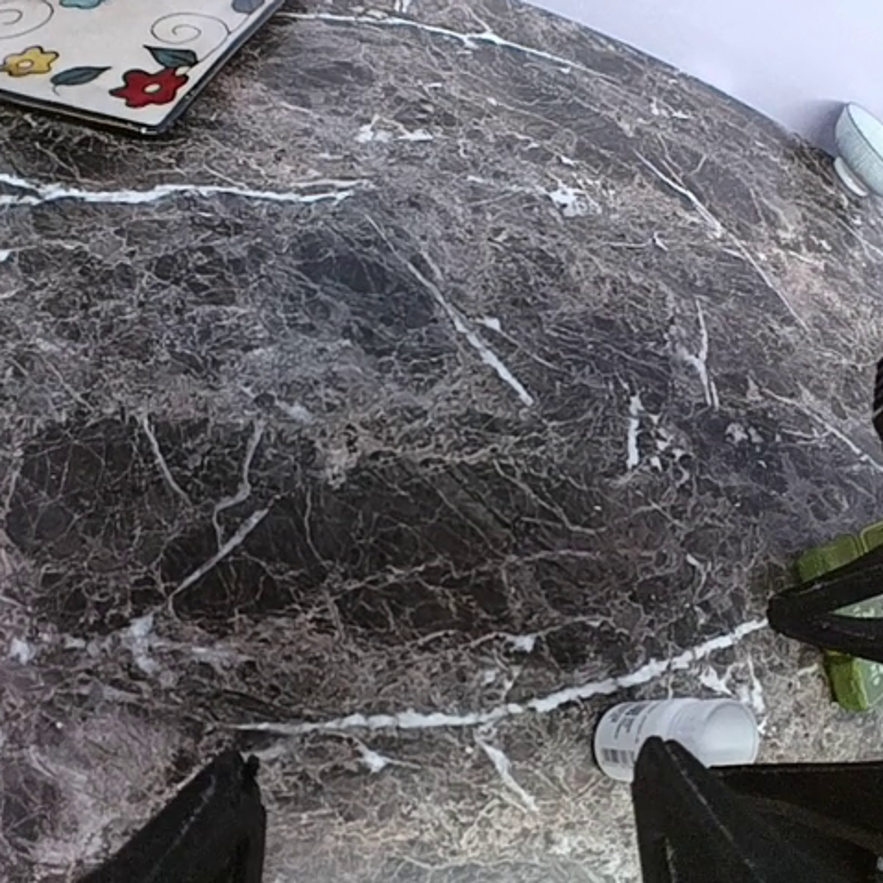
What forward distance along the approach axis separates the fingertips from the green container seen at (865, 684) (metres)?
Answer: 0.116 metres
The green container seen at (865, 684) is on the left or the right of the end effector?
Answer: Right
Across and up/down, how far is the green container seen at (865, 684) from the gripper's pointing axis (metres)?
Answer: 0.207 metres to the right and 0.120 metres down
